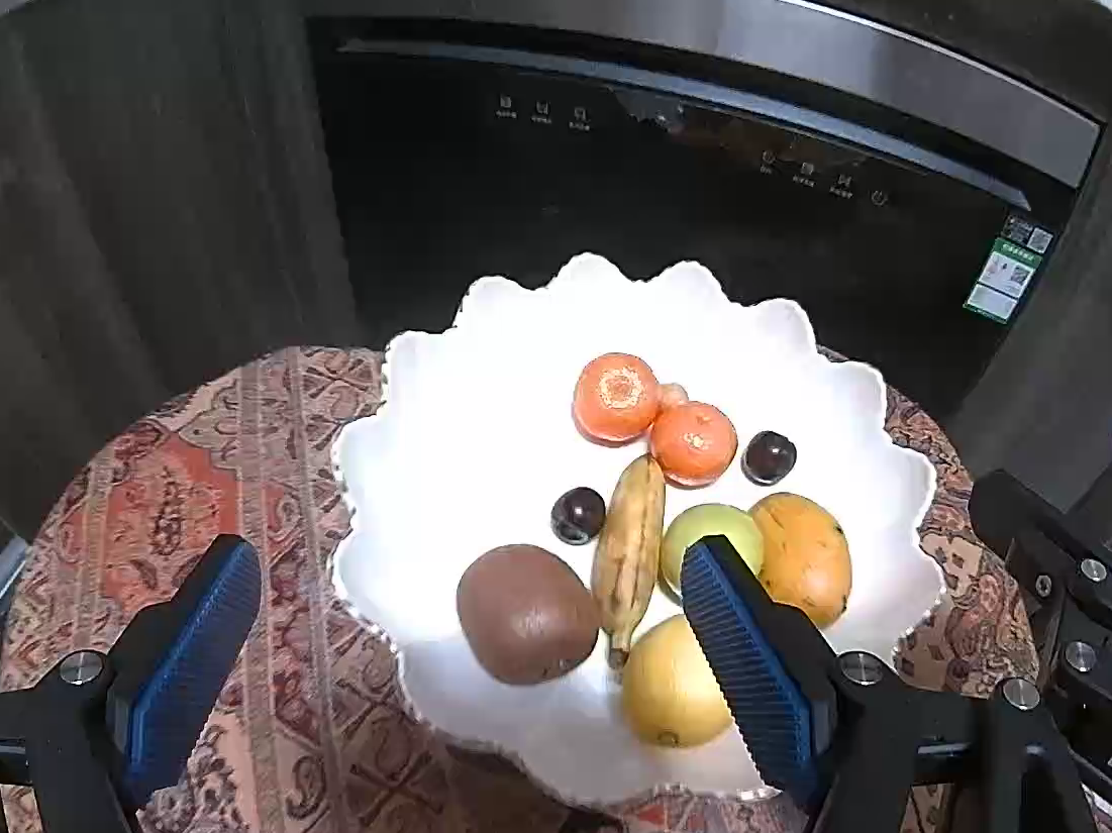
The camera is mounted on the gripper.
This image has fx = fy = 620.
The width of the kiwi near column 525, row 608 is 5.3 cm.
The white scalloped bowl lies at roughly 32.2 cm from the camera.
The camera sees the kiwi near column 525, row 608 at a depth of 23.3 cm.
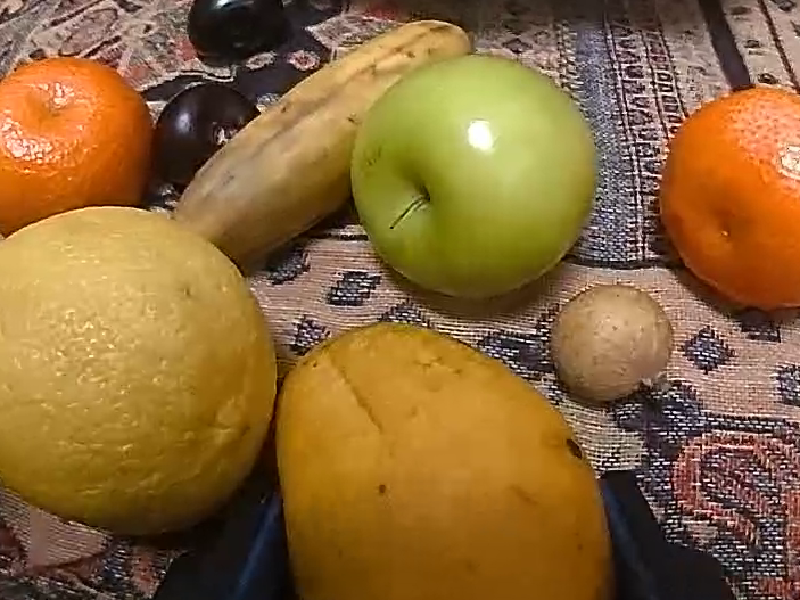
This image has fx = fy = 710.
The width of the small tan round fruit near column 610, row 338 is 2.3 cm.
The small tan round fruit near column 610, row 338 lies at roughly 12.5 cm from the camera.
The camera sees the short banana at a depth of 13.9 cm.
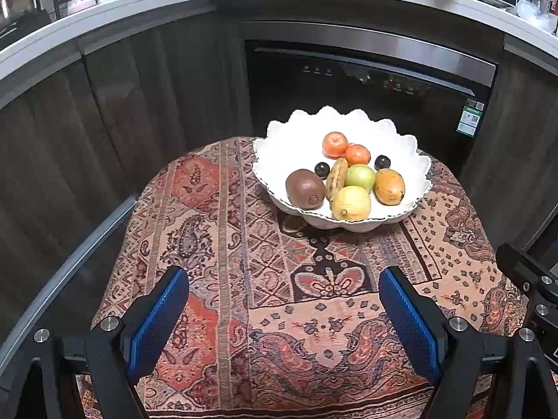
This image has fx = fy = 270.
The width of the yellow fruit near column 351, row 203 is 5.4 cm.
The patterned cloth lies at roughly 25.1 cm from the camera.
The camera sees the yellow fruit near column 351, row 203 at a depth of 34.4 cm.
